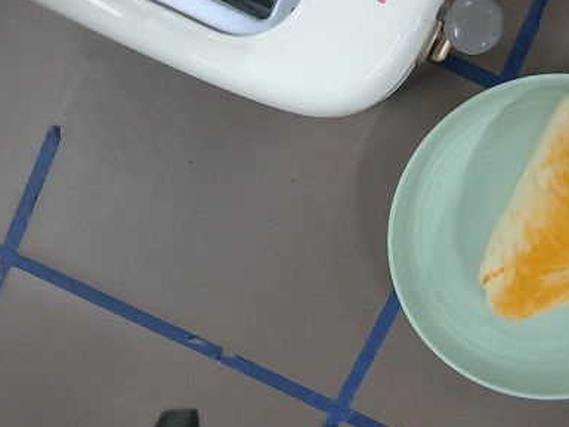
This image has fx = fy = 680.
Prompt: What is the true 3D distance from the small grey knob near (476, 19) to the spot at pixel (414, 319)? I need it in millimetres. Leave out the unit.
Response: 209

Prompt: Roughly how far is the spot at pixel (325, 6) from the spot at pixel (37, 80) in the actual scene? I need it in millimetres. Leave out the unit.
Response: 256

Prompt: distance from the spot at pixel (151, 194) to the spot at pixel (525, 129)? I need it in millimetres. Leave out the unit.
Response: 240

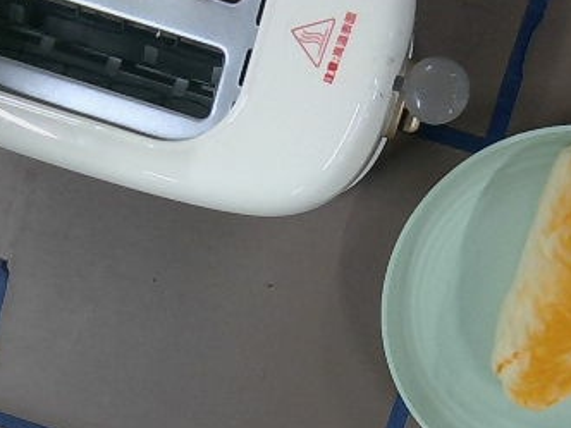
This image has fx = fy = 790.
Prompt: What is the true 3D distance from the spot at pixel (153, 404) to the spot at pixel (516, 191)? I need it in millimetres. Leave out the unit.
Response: 240

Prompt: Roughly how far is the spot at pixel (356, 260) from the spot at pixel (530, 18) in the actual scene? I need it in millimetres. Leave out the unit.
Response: 159

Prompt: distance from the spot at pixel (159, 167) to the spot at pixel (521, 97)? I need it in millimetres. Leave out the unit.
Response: 221

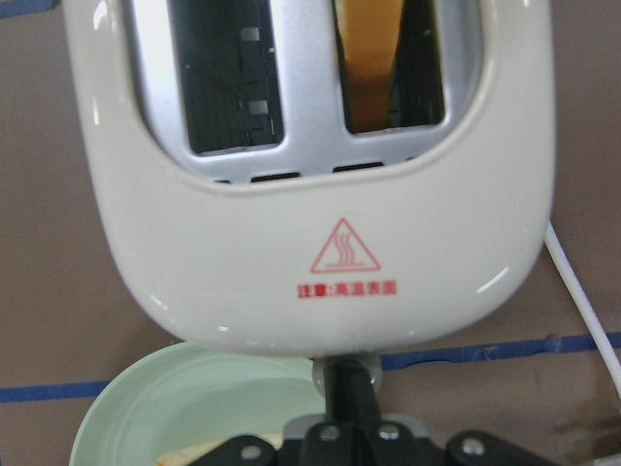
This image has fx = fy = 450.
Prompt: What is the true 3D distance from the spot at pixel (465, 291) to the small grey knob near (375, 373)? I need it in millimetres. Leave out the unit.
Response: 60

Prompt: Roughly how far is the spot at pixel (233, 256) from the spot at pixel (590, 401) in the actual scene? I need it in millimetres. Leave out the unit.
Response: 258

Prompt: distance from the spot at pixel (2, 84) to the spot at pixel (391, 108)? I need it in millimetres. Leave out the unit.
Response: 266

